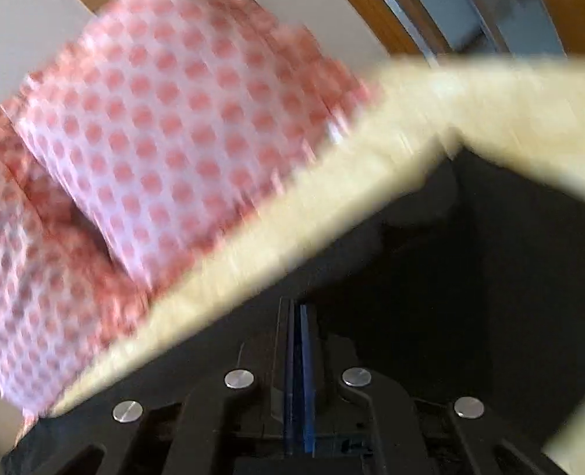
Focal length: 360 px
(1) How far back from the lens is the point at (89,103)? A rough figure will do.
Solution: 40 centimetres
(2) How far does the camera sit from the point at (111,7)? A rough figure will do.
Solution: 39 centimetres
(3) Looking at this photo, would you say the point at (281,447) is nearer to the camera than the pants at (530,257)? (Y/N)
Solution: Y
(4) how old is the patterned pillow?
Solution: Can't tell the pillow's age from a photo.
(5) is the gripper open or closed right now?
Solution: Closed, or very nearly
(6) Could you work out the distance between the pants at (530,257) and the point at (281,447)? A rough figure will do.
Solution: 15 centimetres
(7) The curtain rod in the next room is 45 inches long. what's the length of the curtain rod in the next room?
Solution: The curtain rod is 45 inches long.
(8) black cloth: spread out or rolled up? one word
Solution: Spread
